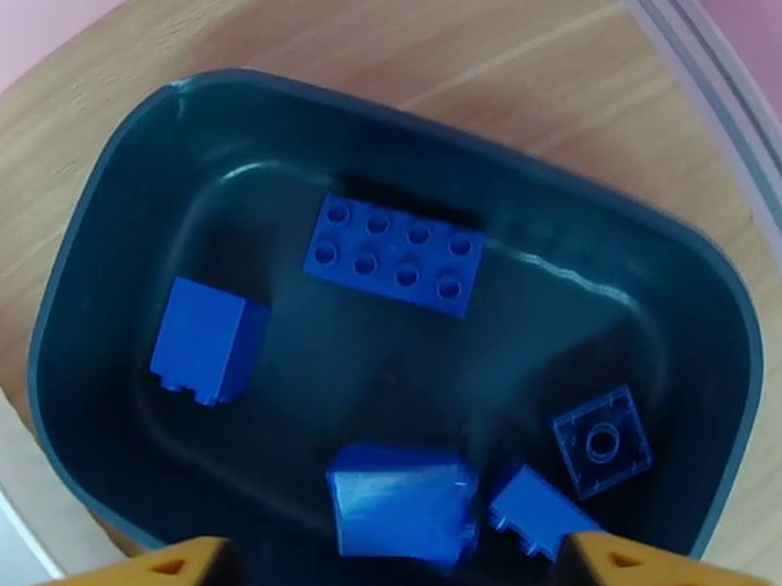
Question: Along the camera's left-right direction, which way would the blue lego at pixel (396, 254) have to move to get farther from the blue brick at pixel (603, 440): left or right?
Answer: left

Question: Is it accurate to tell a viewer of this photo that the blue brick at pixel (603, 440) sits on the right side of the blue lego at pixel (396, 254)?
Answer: yes

